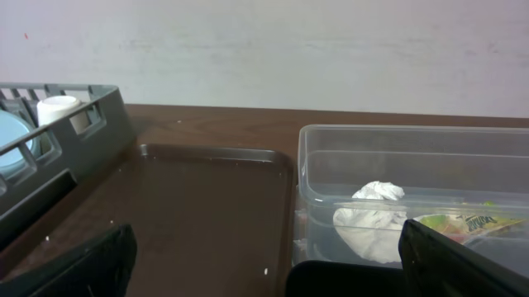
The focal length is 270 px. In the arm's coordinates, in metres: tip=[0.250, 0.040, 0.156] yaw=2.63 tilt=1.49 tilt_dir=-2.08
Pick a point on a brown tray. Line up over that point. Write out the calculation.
Brown tray: pixel (202, 199)
Spot straight below the gripper: below the image
Gap right in the image: about -0.089 m
Gap up in the image: about 0.212 m
Image right, in the arm's axes = (cos(yaw), sin(yaw)) = (cos(2.63), sin(2.63)) = (-0.872, 0.490)
Image up, in the arm's axes = (-sin(yaw), cos(yaw)) = (-0.490, -0.872)
Move = gap right * image right + gap up * image up = -0.089 * (-0.872, 0.490) + 0.212 * (-0.490, -0.872) = (-0.026, -0.228) m
Goal = tip + move = (0.250, 0.040) + (-0.026, -0.228) = (0.224, -0.188) m
Length of the move = sqrt((-0.026)^2 + (-0.228)^2) = 0.229 m
Lined up before moving (within 0.02 m)? 0.229 >= 0.02, so no
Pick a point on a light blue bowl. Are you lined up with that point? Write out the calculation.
Light blue bowl: pixel (15, 127)
Spot straight below the gripper: below the image
Gap right in the image: about -0.321 m
Gap up in the image: about 0.242 m
Image right, in the arm's axes = (cos(yaw), sin(yaw)) = (cos(2.63), sin(2.63)) = (-0.872, 0.490)
Image up, in the arm's axes = (-sin(yaw), cos(yaw)) = (-0.490, -0.872)
Move = gap right * image right + gap up * image up = -0.321 * (-0.872, 0.490) + 0.242 * (-0.490, -0.872) = (0.161, -0.368) m
Goal = tip + move = (0.250, 0.040) + (0.161, -0.368) = (0.411, -0.328) m
Length of the move = sqrt(0.161^2 + (-0.368)^2) = 0.402 m
Lined up (within 0.02 m)? 0.402 >= 0.02, so no
